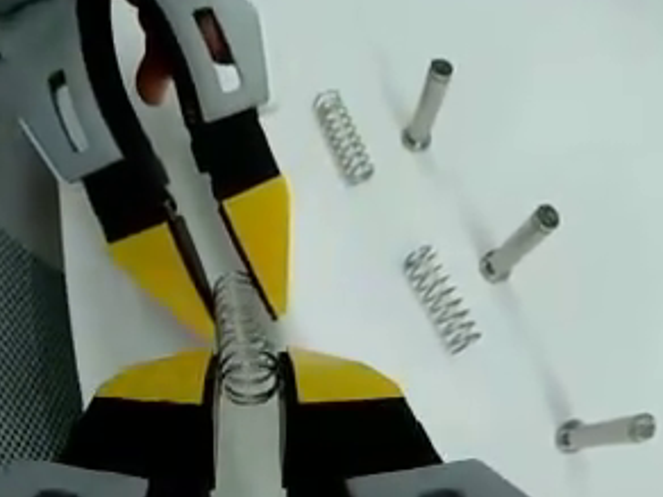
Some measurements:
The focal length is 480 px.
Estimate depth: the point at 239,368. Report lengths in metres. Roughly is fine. The camera is 0.13 metres from the point at 239,368.
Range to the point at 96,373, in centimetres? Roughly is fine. Close to 20 centimetres.
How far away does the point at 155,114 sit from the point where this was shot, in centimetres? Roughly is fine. Roughly 25 centimetres.
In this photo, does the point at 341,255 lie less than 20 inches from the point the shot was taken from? yes
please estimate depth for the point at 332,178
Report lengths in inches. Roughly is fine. Somewhere near 10 inches.
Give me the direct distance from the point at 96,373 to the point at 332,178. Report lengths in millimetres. That's roughly 151 millimetres.
